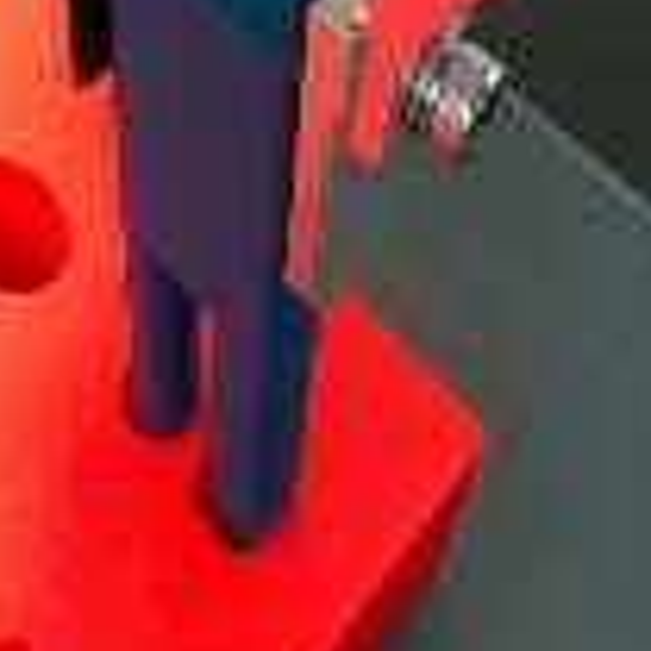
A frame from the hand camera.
### Where along the depth axis is the point at (535, 109), counting from the camera in cm? Answer in a sentence.
The point at (535, 109) sits about 33.5 cm away.

### Where along the depth axis is the point at (510, 322), counting from the camera in cm? Answer in a sentence.
The point at (510, 322) sits about 29.7 cm away.

### Where along the depth axis is the point at (34, 441), counting from the camera in cm? Answer in a sentence.
The point at (34, 441) sits about 20.4 cm away.

### Where along the depth axis is the point at (15, 547), counting from the camera in cm? Answer in a sentence.
The point at (15, 547) sits about 19.3 cm away.

### Where along the depth axis is the point at (403, 553), counting from the camera in cm? Answer in a sentence.
The point at (403, 553) sits about 20.6 cm away.

### Where along the depth axis is the point at (234, 466), counting from the camera in cm? Answer in a sentence.
The point at (234, 466) sits about 18.5 cm away.

### Find the depth of the point at (266, 259). Answer in cm. Answer in a sentence.
The camera is 14.3 cm from the point at (266, 259).

